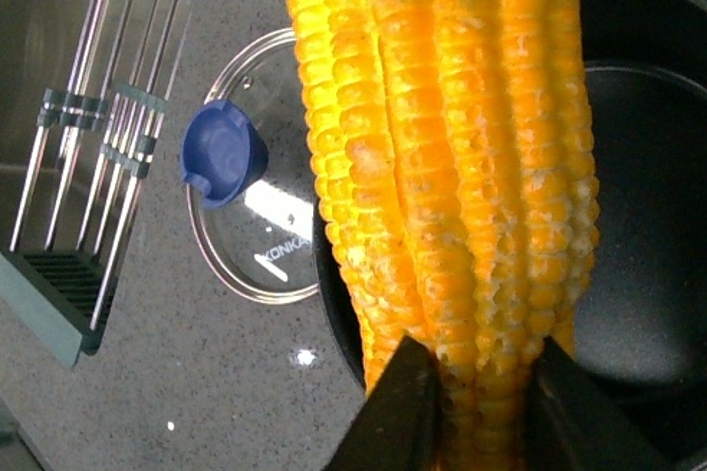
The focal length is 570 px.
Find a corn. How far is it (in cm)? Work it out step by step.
Pixel: (447, 141)
Edge pixels: (321, 208), (597, 182)
Apparent span = √((597 − 321)² + (208 − 182)²) = 277 px
Physical span ≈ 4.5 cm
Depth = focal length × physical span / apparent span = 570 × 4.5 / 277 = 9.3 cm
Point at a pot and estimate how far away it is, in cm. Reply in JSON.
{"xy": [699, 254], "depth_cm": 22.0}
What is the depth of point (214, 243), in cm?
38.5
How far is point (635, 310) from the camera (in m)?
0.232
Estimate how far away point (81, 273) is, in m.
0.521
